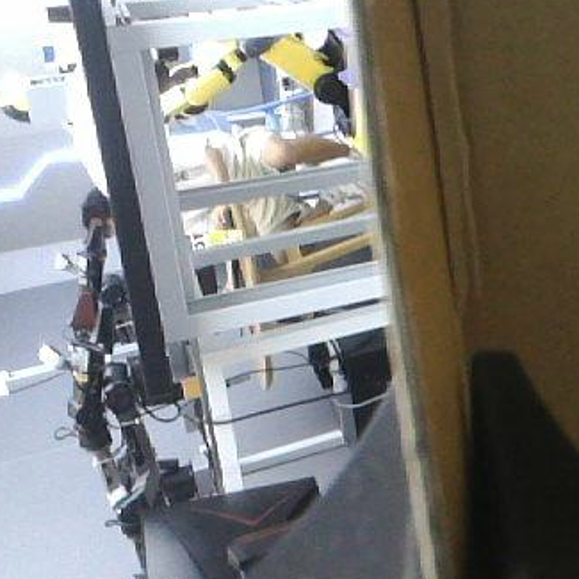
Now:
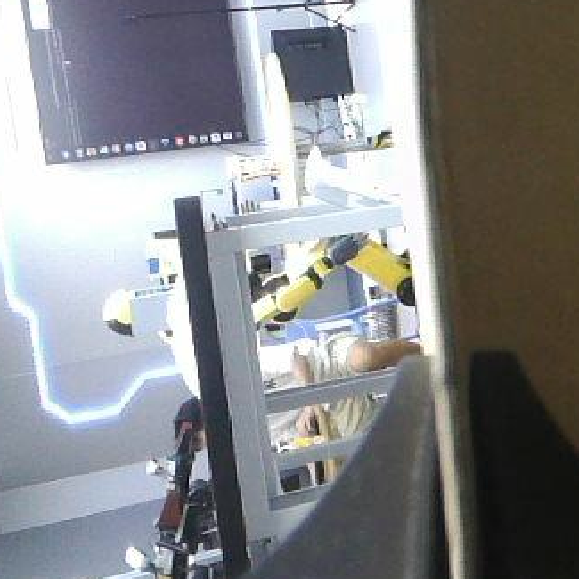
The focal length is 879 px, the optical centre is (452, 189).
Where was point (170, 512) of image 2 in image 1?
[83, 311]
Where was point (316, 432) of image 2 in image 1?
[230, 224]
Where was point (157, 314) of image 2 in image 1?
[56, 104]
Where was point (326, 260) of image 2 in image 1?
[239, 53]
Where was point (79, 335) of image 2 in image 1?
out of view
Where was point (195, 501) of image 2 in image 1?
[109, 299]
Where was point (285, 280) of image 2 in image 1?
[195, 71]
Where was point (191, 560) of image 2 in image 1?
[108, 358]
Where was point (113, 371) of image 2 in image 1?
[11, 153]
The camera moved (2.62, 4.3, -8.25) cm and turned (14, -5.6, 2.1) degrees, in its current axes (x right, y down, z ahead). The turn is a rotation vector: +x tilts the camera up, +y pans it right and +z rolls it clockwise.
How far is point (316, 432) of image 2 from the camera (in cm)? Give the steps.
Match in image 1: (230, 224)
Lens distortion: small
With the camera's turn undone = (230, 224) rotated by (-14, 5.6, -2.1) degrees = (318, 450)
Shift in y = 450 - 432 = 18 px
Pixels from centre = 450 - 189 = 261 px
Depth = (focal length · move down - pixels from centre · move ahead) / shift = (879 · 4.3 - 261 · (-8.25)) / 18 = (3779.7 - (-2153.25)) / 18 = 5932.95 / 18 = 329.6 cm
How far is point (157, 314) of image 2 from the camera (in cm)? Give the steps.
Match in image 1: (56, 104)
Lens distortion: small
With the camera's turn undone = (56, 104) rotated by (-14, 5.6, -2.1) degrees = (154, 332)
Shift in y = 332 - 314 = 18 px
Pixels from centre = 332 - 189 = 143 px
Depth = (focal length · move down - pixels from centre · move ahead) / shift = (879 · 4.3 - 143 · (-8.25)) / 18 = (3779.7 - (-1179.75)) / 18 = 4959.45 / 18 = 275.5 cm
